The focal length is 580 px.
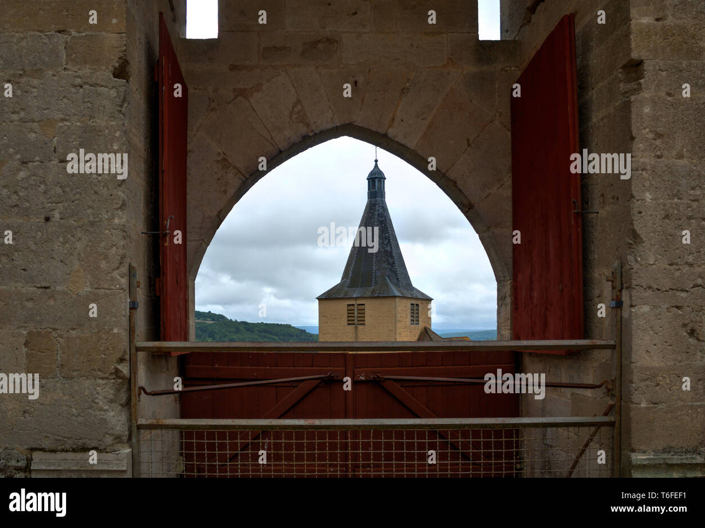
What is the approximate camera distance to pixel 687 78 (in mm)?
2831

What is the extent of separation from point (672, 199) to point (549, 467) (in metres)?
1.96

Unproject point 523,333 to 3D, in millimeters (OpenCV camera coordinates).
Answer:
(1197, 487, 4088)

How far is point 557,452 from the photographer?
3731 millimetres

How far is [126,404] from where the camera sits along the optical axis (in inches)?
107

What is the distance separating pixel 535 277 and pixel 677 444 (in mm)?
1386

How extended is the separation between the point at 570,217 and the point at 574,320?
57cm

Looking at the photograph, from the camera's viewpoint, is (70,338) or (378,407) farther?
(378,407)

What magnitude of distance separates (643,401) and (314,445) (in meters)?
2.37

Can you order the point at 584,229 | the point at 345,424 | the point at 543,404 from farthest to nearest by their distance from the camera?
the point at 543,404 → the point at 584,229 → the point at 345,424

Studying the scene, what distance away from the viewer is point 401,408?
4570mm

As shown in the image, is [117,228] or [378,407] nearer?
[117,228]

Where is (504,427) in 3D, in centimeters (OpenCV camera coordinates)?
(69, 74, 265)

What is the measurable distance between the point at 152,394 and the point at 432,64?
3.15m

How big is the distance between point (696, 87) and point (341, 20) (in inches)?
104

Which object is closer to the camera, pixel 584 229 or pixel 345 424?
pixel 345 424

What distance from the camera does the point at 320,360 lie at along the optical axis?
4604 mm

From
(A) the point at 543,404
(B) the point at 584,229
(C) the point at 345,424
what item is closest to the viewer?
(C) the point at 345,424

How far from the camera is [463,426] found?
102 inches

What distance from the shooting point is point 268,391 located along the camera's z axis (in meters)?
4.58

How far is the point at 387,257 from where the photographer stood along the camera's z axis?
25388 millimetres

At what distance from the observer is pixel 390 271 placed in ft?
82.1

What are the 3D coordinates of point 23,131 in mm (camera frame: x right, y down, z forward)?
(-1565, -630, 2765)
